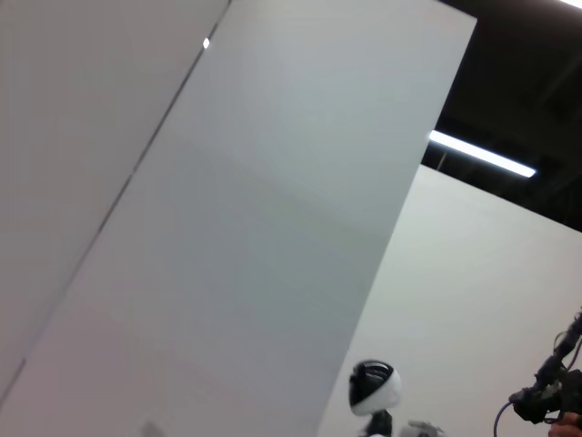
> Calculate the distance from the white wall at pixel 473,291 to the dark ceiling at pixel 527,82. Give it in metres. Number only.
1.79
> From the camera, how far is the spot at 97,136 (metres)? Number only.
0.72
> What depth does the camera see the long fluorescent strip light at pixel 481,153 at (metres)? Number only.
5.42
